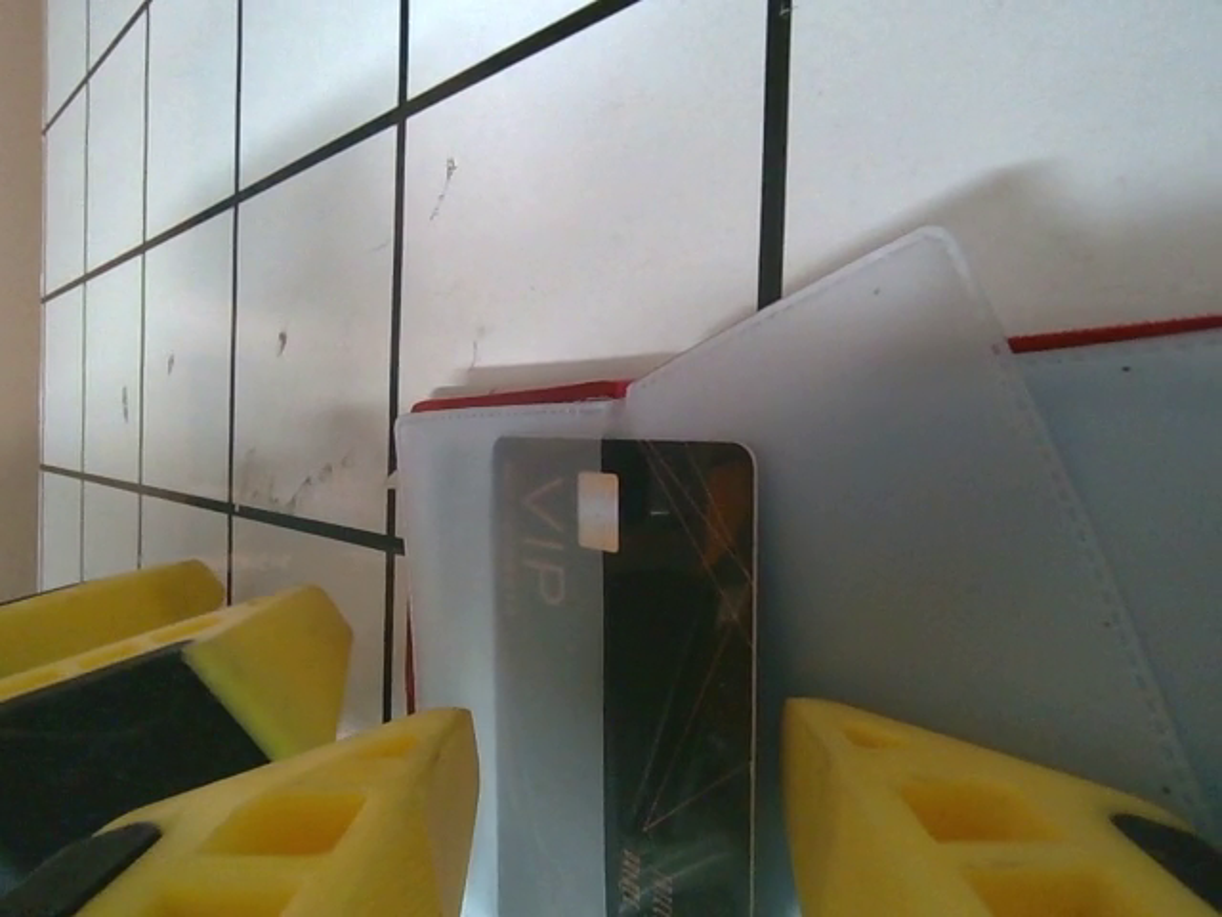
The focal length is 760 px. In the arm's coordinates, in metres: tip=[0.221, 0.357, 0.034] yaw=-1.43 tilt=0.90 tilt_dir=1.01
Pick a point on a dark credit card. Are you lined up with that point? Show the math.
Dark credit card: pixel (659, 631)
Going straight down, the gripper lands at: (682, 726)
Offset right in the picture ≈ -0.002 m
Offset up in the picture ≈ 0.012 m
Picture right, in the arm's axes = (cos(yaw), sin(yaw)) = (cos(-1.43), sin(-1.43)) = (0.140, -0.990)
Picture up, in the arm's axes = (-sin(yaw), cos(yaw)) = (0.990, 0.140)
Move = offset right · picture right + offset up · picture up = -0.002 · (0.140, -0.990) + 0.012 · (0.990, 0.140) = (0.012, 0.004) m
Target = tip + move = (0.221, 0.357) + (0.012, 0.004) = (0.233, 0.361) m
Length of the move = √(0.012² + 0.004²) = 0.013 m
Lined up (within 0.02 m)? 0.013 < 0.02, so yes
